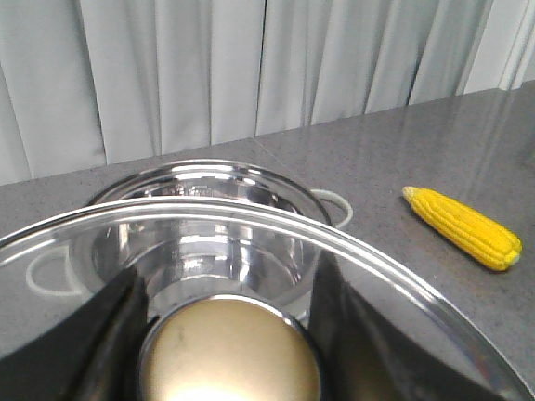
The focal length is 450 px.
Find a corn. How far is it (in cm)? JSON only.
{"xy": [482, 237], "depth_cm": 56.4}
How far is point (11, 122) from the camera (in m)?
0.65
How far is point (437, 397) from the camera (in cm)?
6.9
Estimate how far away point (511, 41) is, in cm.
105.7
